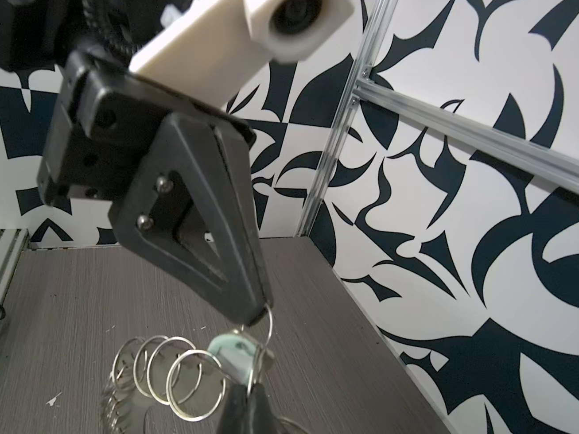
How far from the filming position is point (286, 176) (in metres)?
0.84

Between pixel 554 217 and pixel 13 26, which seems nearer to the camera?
pixel 13 26

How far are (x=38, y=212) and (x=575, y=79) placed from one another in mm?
948

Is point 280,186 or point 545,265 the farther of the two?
point 280,186

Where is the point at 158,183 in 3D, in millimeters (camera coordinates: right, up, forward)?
(-56, 13, 118)

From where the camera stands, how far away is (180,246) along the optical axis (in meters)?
0.13

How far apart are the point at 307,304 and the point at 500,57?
0.53m

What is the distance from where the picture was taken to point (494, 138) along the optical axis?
1.664 ft

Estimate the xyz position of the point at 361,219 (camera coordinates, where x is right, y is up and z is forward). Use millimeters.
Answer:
(172, -8, 778)

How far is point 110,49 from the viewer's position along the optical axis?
0.445 feet

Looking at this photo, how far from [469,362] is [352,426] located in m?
0.23

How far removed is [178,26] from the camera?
11.1 cm

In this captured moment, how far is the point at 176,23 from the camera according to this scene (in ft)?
0.37

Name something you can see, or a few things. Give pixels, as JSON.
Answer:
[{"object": "thin split ring", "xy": [269, 327]}, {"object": "keyring", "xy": [139, 433]}, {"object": "keys", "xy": [231, 354]}]

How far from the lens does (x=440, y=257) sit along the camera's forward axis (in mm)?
608

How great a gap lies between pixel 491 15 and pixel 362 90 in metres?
0.25

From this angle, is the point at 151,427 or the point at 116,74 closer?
the point at 116,74

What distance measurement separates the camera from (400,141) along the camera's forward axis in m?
0.68
